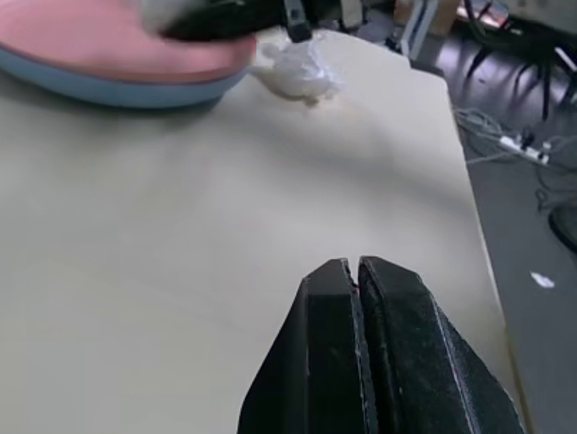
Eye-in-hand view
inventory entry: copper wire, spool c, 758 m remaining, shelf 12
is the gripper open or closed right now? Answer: it looks closed
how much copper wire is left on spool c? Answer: there are 758 m of copper wire left on spool c.
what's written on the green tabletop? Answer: the tabletop is actually a pale off-white, and there's no visible writing on it.
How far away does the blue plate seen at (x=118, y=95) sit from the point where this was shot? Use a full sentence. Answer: From the viewpoint of this photo, the blue plate seen at (x=118, y=95) is 32.4 cm away.
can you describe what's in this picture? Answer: a robot gripper points over a pale table with pink and blue round dishes and a crumpled clear plastic bag near the far edge, with cables on the dark floor beyond.
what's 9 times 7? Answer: it's 63
